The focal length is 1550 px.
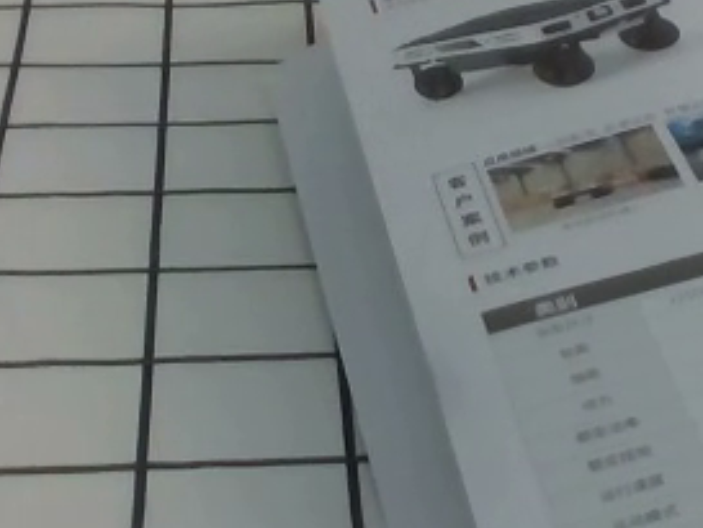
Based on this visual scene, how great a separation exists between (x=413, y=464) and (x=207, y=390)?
0.199 feet

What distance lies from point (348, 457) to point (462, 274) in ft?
0.168

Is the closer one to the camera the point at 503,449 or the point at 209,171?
the point at 503,449

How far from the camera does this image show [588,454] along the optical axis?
0.311 m

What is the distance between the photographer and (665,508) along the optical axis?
295mm

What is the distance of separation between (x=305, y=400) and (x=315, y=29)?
0.654ft

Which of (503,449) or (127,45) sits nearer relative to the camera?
(503,449)

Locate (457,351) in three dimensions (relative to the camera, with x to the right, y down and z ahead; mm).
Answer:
(24, 20, 346)

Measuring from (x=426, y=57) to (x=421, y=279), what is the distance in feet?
0.318

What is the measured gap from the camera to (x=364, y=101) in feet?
1.425

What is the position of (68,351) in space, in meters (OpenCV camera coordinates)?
(-0.073, 0.023, 0.404)

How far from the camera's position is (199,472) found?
36.5 centimetres

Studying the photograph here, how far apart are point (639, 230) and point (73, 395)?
146 mm

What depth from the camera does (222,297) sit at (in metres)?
0.423

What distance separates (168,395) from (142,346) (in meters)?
0.021

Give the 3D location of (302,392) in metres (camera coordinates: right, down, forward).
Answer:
(-0.012, 0.032, 0.389)

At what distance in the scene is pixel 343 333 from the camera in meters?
0.403

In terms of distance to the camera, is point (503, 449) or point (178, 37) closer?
point (503, 449)

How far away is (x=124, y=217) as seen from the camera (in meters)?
0.455

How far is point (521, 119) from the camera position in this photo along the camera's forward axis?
408 mm

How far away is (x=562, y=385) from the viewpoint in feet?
1.076
